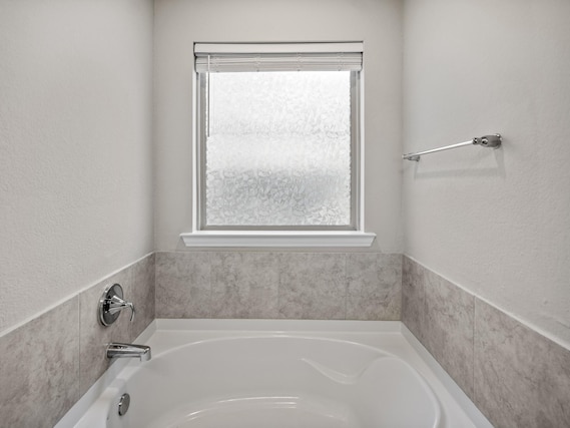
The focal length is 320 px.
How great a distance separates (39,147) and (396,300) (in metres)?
1.66

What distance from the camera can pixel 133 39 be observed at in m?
1.45

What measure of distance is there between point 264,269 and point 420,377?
85 cm

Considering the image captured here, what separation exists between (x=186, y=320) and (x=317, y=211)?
929 mm

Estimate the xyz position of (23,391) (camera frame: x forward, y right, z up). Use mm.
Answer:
(789, -646, -438)

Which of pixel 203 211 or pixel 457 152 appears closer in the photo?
pixel 457 152

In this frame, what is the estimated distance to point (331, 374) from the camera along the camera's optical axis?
161cm

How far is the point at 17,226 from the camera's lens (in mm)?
778

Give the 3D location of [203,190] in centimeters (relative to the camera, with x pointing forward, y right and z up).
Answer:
(186, -47, 13)

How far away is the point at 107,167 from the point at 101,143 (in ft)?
0.30

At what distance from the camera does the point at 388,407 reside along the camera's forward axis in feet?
4.47

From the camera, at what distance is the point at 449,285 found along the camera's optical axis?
3.96ft

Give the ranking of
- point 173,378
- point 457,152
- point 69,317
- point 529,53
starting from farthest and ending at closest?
point 173,378 > point 457,152 > point 69,317 > point 529,53

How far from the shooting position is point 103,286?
1.18 m

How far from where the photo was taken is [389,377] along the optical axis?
144cm

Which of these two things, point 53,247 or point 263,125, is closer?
point 53,247

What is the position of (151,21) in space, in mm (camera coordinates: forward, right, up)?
(1678, -696, 1003)

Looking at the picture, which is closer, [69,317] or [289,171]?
[69,317]

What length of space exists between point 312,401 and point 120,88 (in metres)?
1.67

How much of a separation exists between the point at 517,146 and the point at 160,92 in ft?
5.25

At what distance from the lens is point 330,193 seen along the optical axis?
6.11 ft

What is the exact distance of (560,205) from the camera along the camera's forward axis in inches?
28.6

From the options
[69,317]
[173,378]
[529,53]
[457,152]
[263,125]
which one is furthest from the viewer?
[263,125]
